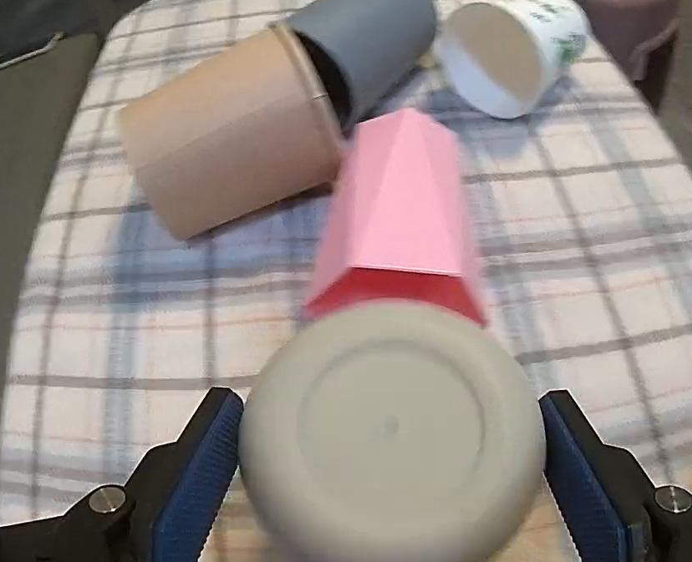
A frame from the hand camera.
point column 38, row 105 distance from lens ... 0.70 m
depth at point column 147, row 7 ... 0.42 m
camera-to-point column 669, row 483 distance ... 0.17 m
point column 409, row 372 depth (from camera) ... 0.11 m
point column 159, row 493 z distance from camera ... 0.08 m
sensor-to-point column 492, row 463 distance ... 0.09 m
